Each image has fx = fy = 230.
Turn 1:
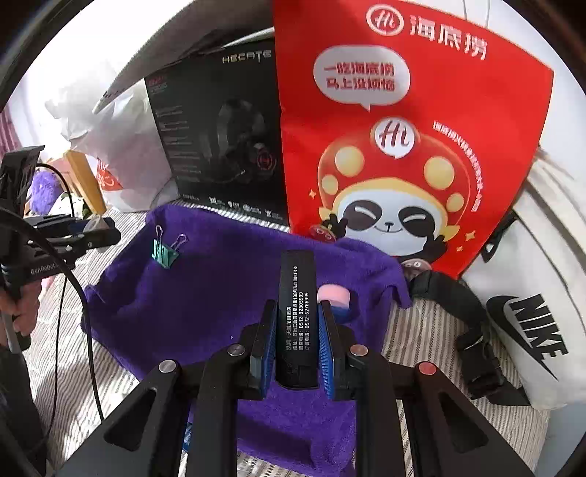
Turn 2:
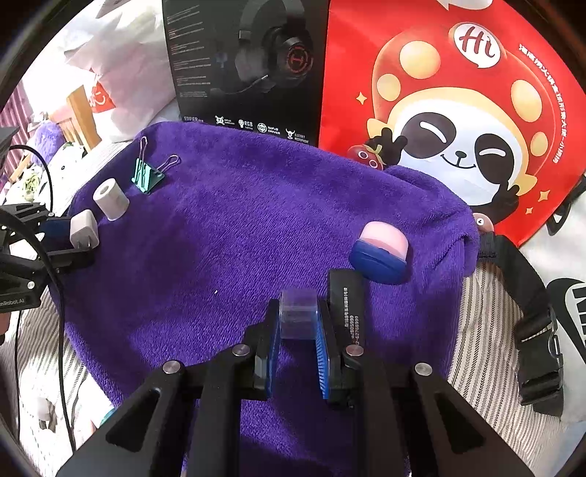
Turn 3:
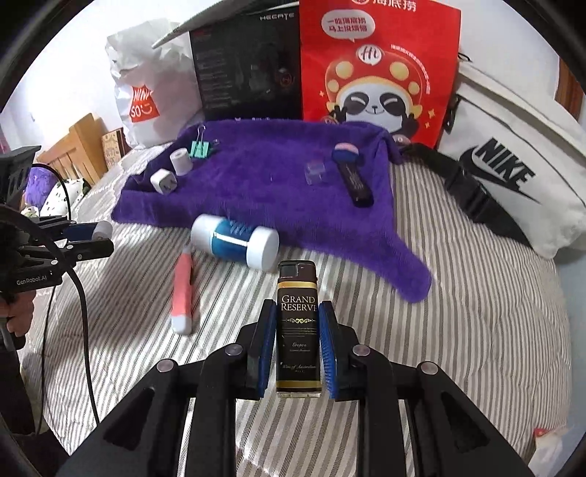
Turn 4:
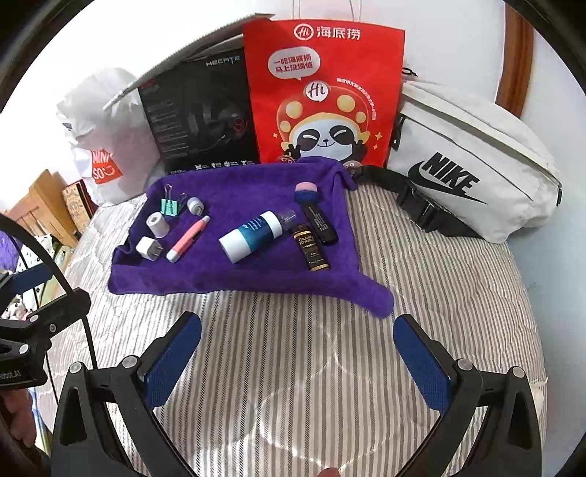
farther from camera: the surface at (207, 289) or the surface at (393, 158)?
The surface at (393, 158).

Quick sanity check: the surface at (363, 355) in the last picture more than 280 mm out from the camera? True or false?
False.

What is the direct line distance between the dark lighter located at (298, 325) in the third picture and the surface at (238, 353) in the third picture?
Roughly 42 mm.

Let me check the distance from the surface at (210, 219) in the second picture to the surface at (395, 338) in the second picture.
Roughly 154 mm.

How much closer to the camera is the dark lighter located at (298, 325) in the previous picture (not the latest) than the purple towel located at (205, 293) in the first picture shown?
128 mm.

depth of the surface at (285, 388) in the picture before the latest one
Roughly 95 mm.

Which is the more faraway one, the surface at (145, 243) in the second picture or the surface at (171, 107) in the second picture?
The surface at (171, 107) in the second picture.

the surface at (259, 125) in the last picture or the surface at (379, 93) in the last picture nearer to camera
The surface at (379, 93) in the last picture.

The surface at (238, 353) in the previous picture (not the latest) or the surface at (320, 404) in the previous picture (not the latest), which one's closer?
The surface at (238, 353) in the previous picture (not the latest).

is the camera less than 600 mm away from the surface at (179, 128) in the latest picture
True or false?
True.

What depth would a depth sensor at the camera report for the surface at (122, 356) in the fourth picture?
Roughly 204 mm.

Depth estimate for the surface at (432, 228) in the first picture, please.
Roughly 192 mm.

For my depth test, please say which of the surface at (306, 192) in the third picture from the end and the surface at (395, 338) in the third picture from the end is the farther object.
The surface at (306, 192) in the third picture from the end.

